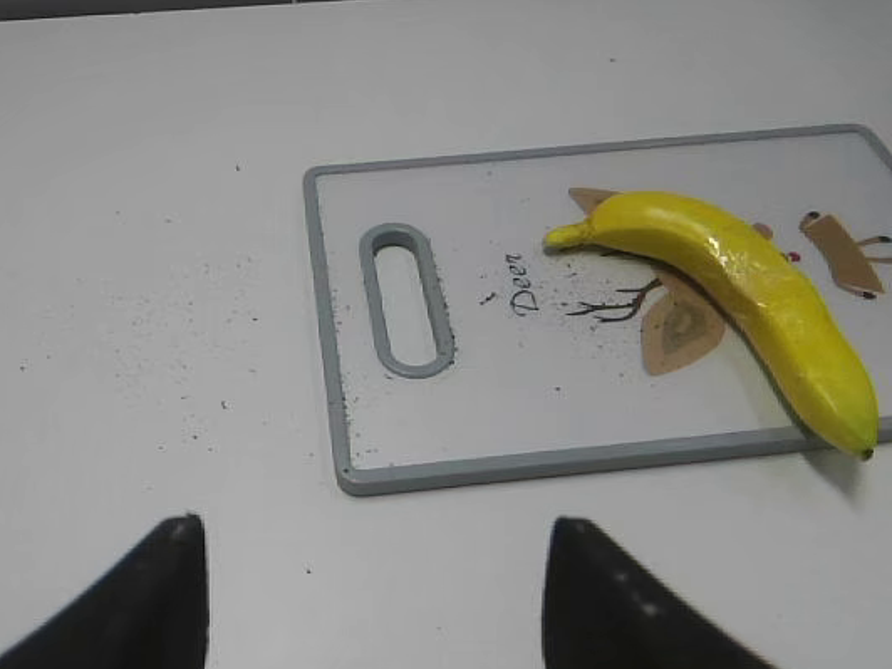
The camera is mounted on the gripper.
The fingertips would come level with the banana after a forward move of 32.0cm.
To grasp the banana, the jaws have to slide right.
